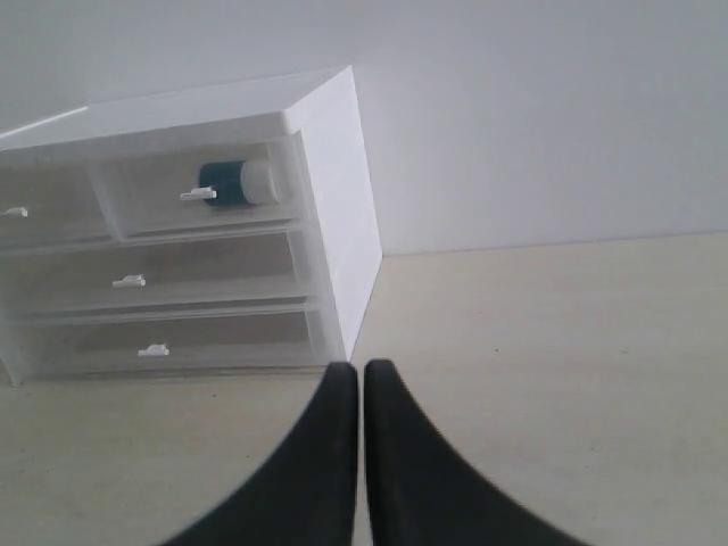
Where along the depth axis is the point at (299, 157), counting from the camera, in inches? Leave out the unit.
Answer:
17.1
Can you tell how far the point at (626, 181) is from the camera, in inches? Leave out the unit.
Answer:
24.7
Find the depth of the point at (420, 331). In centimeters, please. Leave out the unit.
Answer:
54.7
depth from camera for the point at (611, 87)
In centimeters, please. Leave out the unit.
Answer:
58.8
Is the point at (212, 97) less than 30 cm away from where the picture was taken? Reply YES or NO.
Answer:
NO.
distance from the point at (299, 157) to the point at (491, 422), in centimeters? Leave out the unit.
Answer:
24.7
